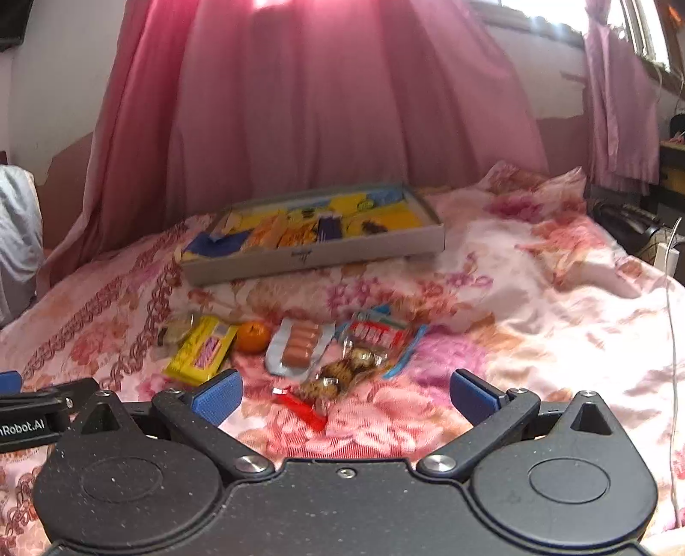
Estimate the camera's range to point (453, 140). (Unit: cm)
65.4cm
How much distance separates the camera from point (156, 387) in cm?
29.4cm
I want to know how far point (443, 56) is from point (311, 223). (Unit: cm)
41.4cm
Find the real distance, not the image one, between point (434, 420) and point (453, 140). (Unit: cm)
64.4cm
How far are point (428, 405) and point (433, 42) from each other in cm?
60.9cm
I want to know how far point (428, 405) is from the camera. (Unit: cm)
26.0cm
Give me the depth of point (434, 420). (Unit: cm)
24.5cm
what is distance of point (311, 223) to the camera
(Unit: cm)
49.7cm
